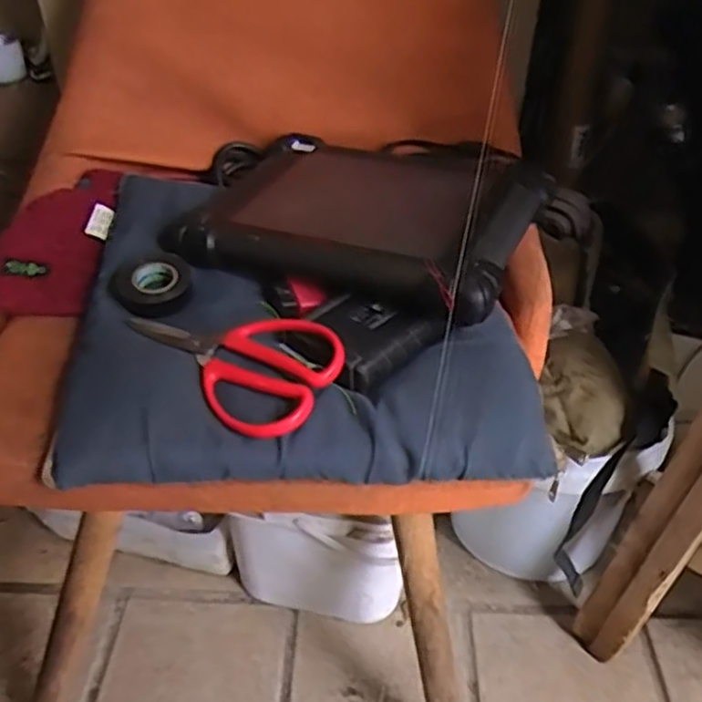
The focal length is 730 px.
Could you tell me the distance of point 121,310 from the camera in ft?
1.986

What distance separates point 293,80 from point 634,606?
0.682 m

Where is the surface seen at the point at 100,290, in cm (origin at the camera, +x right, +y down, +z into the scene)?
(-21.5, -5.2, 62.3)

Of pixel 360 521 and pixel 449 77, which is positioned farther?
pixel 449 77

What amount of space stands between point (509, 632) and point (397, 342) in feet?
1.608

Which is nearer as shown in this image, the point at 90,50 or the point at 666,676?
the point at 90,50

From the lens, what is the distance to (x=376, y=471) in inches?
20.16

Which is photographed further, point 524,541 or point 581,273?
point 524,541

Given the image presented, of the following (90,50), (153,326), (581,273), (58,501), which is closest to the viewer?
(58,501)

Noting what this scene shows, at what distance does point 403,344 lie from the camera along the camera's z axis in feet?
1.834

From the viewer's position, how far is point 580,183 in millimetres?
995

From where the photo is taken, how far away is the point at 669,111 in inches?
34.07

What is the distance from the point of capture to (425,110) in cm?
83.6

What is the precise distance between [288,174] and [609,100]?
1.706 ft

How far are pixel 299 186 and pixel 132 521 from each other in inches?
18.28

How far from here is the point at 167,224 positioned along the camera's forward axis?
0.677 m

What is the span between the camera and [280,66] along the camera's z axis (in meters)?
0.783

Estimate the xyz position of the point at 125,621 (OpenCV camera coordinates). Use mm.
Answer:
(-268, 321, 863)

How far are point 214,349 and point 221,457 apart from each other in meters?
0.097

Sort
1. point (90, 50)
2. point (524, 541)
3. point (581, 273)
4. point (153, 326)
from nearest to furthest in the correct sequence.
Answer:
point (153, 326)
point (90, 50)
point (581, 273)
point (524, 541)

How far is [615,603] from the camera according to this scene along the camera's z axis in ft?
2.628

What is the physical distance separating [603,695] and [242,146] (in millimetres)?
724

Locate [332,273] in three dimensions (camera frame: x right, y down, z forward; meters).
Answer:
(-0.016, -0.067, 0.628)
